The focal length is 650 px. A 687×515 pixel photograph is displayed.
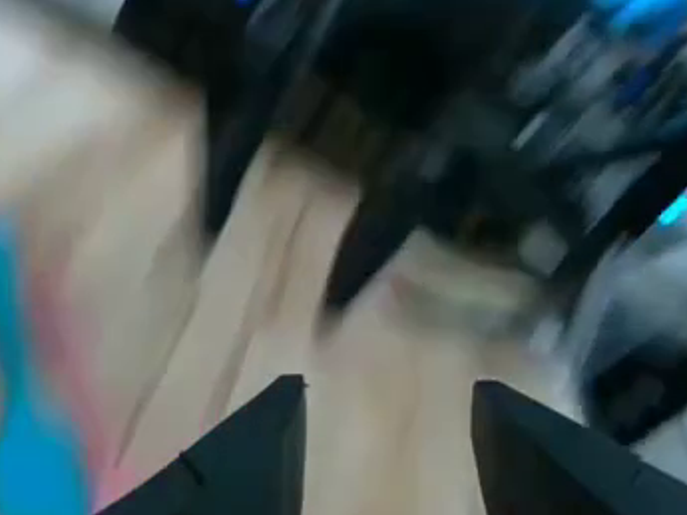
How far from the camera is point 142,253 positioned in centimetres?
48.0

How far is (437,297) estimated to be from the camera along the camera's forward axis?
2.030 feet

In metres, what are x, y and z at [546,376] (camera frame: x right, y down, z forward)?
(0.205, 0.121, 0.649)

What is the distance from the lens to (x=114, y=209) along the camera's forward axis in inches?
19.59

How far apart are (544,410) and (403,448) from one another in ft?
1.345

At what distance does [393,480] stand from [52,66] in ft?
1.487

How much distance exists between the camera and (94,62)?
62.0 centimetres

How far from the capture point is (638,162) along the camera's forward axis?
2.216 feet

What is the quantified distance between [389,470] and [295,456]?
39.3cm

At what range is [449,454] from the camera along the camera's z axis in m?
0.510

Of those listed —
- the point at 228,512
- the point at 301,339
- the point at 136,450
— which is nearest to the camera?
the point at 228,512

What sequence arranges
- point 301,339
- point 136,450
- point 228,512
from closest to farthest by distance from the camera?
1. point 228,512
2. point 136,450
3. point 301,339

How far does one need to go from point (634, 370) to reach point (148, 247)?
0.646 m

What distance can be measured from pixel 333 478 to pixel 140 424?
0.443ft

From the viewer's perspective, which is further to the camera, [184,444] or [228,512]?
[184,444]

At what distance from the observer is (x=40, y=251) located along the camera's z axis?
42.5cm

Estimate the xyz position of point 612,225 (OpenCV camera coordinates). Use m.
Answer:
(0.289, -0.034, 0.701)

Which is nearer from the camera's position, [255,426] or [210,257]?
[255,426]

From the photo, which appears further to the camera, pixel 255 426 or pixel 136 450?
pixel 136 450

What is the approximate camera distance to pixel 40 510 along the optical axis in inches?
11.71

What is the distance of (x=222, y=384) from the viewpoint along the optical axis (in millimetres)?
429

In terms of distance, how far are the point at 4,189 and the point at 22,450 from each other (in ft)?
0.694

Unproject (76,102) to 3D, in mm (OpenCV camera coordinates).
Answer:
(-231, -134, 560)
